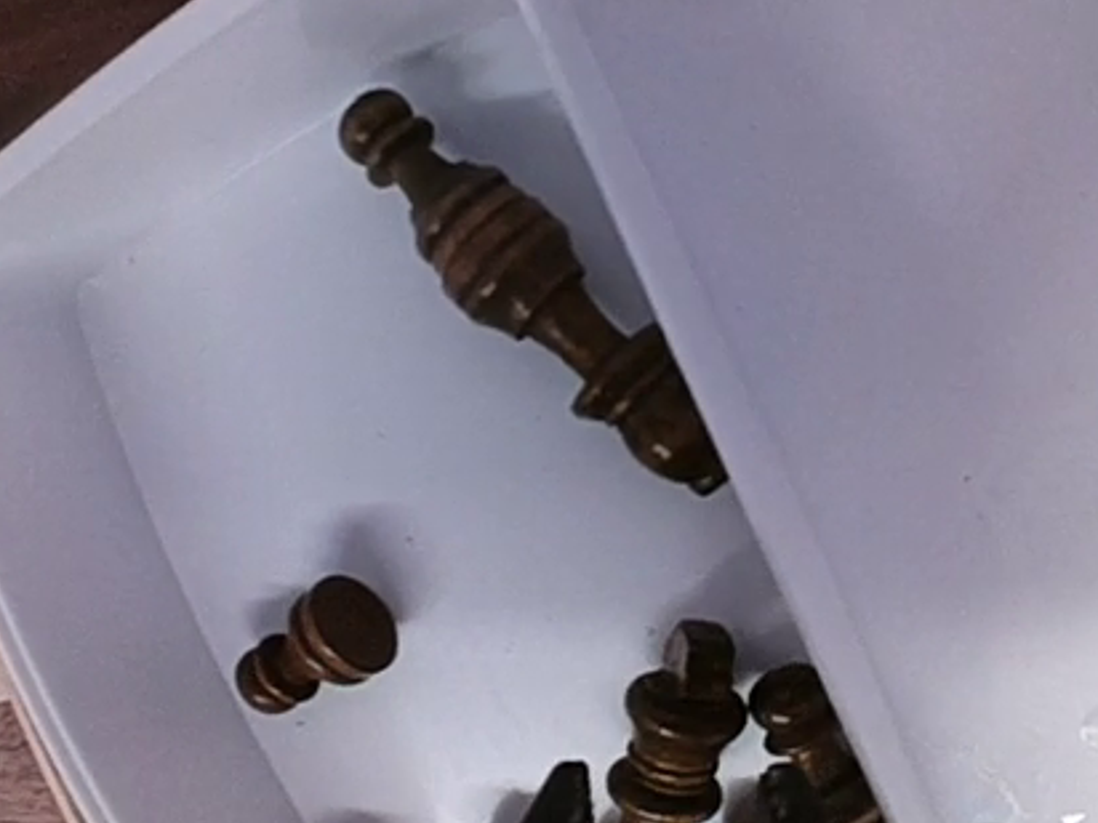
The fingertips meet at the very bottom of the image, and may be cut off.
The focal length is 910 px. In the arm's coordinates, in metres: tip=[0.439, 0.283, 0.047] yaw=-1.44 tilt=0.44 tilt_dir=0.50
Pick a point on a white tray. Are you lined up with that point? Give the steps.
White tray: pixel (1011, 70)
Spot straight below the gripper: (696, 744)
Offset right in the picture: about 0.042 m
Offset up in the picture: about 0.087 m
Picture right, in the arm's axes = (cos(yaw), sin(yaw)) = (cos(-1.44), sin(-1.44)) = (0.130, -0.991)
Picture up, in the arm's axes = (-sin(yaw), cos(yaw)) = (0.991, 0.130)
Move = offset right * picture right + offset up * picture up = 0.042 * (0.130, -0.991) + 0.087 * (0.991, 0.130) = (0.092, -0.030) m
New position = tip + move = (0.439, 0.283) + (0.092, -0.030) = (0.531, 0.253) m
Distance to move = sqrt(0.092^2 + (-0.030)^2) = 0.097 m
Lined up (within 0.02 m)? 0.097 >= 0.02, so no
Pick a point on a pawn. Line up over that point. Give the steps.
Pawn: pixel (342, 637)
Spot straight below the gripper: (696, 744)
Offset right in the picture: about -0.051 m
Offset up in the picture: about 0.011 m
Picture right, in the arm's axes = (cos(yaw), sin(yaw)) = (cos(-1.44), sin(-1.44)) = (0.130, -0.991)
Picture up, in the arm's axes = (-sin(yaw), cos(yaw)) = (0.991, 0.130)
Move = offset right * picture right + offset up * picture up = -0.051 * (0.130, -0.991) + 0.011 * (0.991, 0.130) = (0.004, 0.052) m
New position = tip + move = (0.439, 0.283) + (0.004, 0.052) = (0.443, 0.335) m
Distance to move = sqrt(0.004^2 + 0.052^2) = 0.052 m
Lined up to begin with (within 0.02 m)? 0.052 >= 0.02, so no
